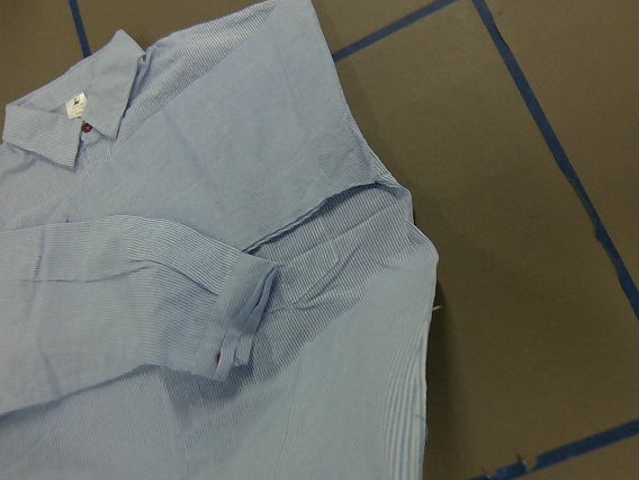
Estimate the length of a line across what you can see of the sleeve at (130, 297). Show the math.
Actual size ≈ 14.8 cm
Endpoints: (118, 217), (141, 364)
Size in the image = sqrt((141 - 118)^2 + (364 - 217)^2) = 149 px
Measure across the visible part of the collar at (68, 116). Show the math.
Actual size ≈ 15.8 cm
Endpoints: (21, 148), (136, 71)
Size in the image = sqrt((136 - 21)^2 + (148 - 71)^2) = 138 px
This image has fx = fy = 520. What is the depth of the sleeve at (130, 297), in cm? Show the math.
Depth = focal length * actual size / size in the image = 520 * 14.8 / 149 = 51.7 cm
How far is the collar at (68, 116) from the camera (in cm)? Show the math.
Depth = focal length * actual size / size in the image = 520 * 15.8 / 138 = 59.5 cm
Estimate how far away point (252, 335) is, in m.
0.470
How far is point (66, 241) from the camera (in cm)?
53.3
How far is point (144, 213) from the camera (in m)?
0.513
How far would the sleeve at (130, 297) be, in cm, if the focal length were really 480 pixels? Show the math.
Depth = focal length * actual size / size in the image = 480 * 14.8 / 149 = 47.7 cm
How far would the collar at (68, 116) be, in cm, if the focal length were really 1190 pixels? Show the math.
Depth = focal length * actual size / size in the image = 1190 * 15.8 / 138 = 136.2 cm
